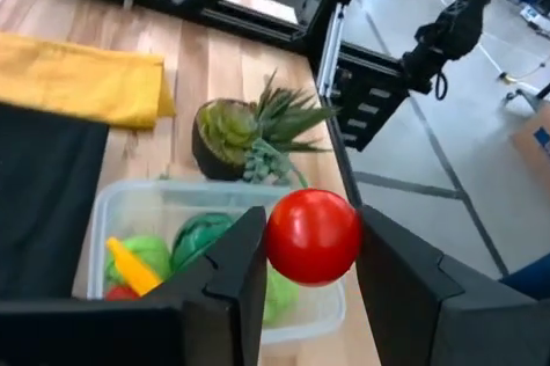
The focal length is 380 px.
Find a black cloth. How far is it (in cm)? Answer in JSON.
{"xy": [6, 159], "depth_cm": 32.4}
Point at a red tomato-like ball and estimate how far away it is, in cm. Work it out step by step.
Pixel: (315, 226)
Opposite edges: (314, 189), (314, 285)
Apparent span = 285 − 189 = 96 px
Real span ≈ 2.4 cm
Distance = focal length × real span ÷ apparent span = 380 × 2.4 ÷ 96 = 9.5 cm
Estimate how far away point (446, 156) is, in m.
2.442
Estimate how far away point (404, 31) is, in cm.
350.2
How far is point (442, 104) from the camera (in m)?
2.976
